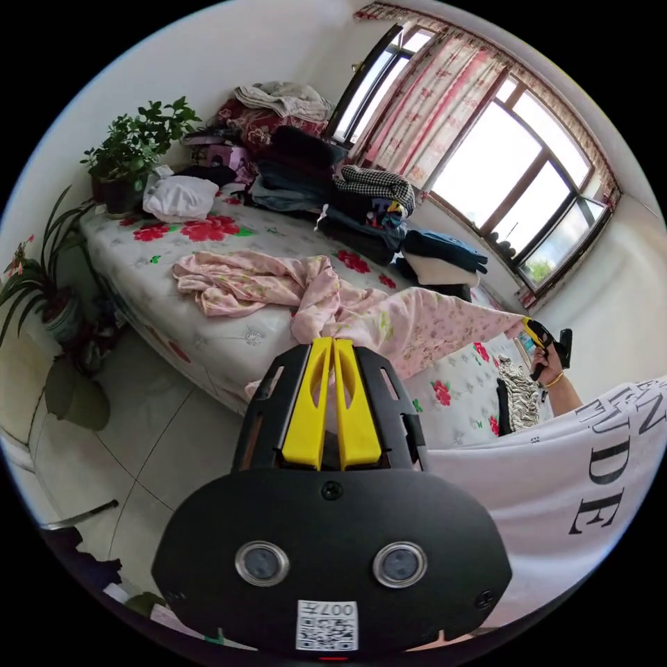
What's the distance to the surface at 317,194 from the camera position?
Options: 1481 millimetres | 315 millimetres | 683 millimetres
683 millimetres
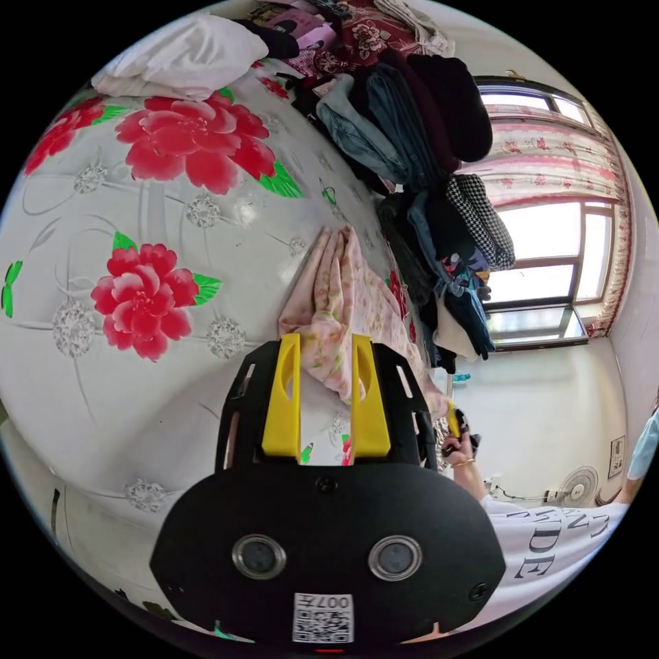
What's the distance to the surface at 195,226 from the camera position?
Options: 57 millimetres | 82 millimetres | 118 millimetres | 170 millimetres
118 millimetres
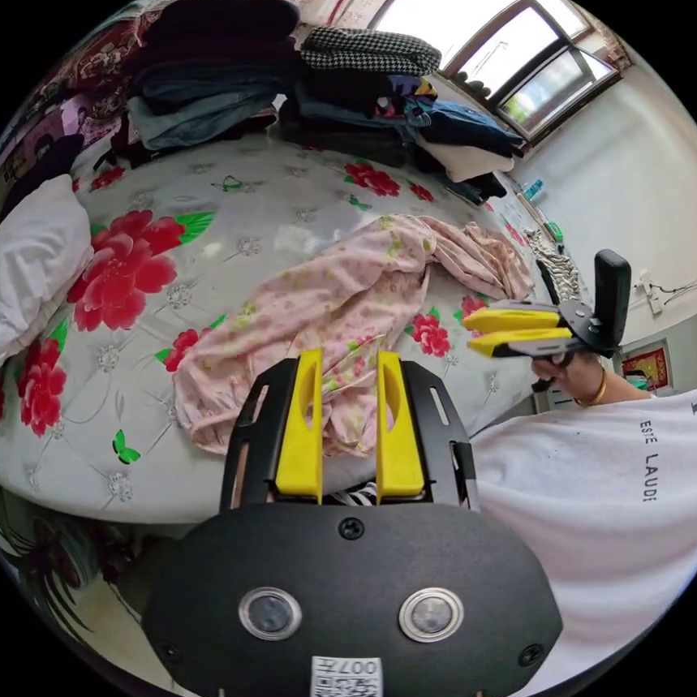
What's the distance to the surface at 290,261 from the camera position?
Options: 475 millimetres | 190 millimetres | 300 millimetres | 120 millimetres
300 millimetres
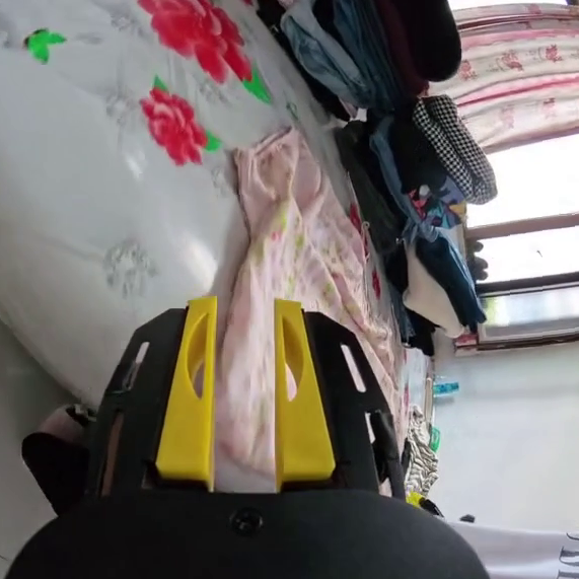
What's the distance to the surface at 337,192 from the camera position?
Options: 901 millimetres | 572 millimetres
572 millimetres
